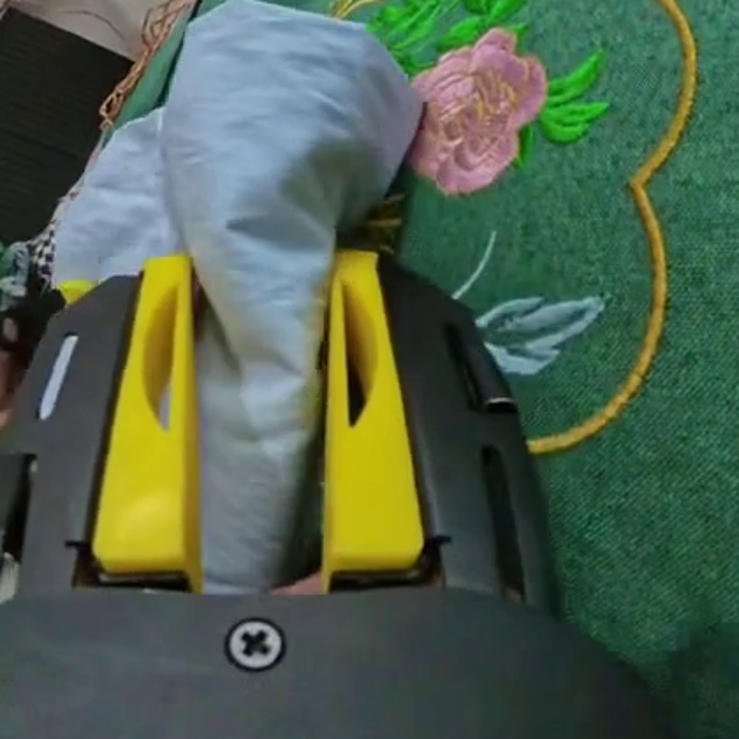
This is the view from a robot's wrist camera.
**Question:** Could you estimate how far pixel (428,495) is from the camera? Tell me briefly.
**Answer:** Pixel (428,495) appears at a camera distance of 0.074 meters.

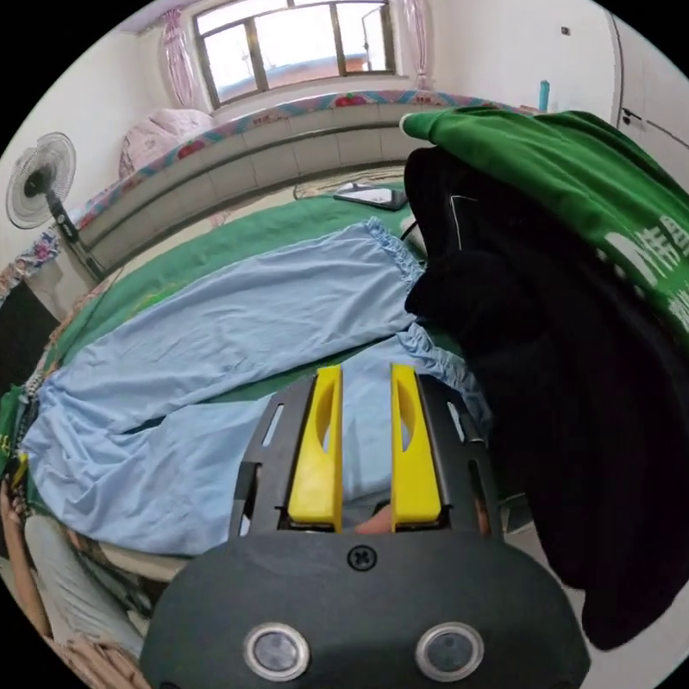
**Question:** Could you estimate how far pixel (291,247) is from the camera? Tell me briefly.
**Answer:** Pixel (291,247) appears at a camera distance of 0.470 meters.

